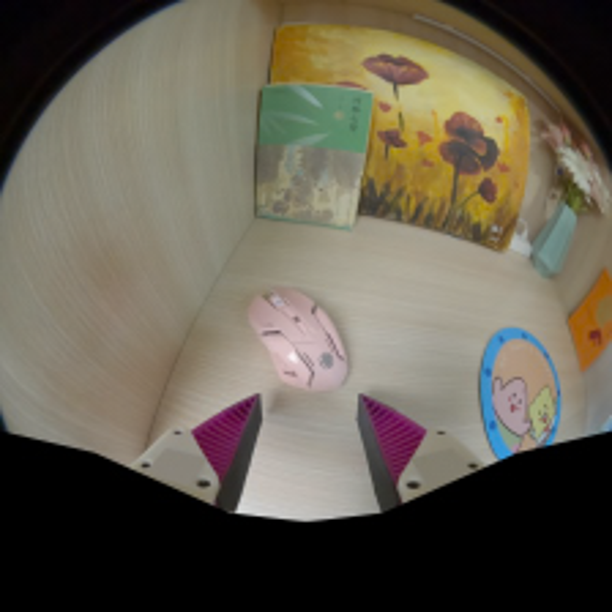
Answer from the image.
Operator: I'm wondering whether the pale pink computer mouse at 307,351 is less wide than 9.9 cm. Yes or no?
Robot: yes
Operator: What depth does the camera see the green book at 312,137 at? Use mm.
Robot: 287 mm
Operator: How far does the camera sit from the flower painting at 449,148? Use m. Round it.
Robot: 0.27 m
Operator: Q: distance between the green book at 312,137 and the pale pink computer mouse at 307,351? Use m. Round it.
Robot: 0.30 m
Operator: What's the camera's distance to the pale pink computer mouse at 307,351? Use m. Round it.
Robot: 0.20 m
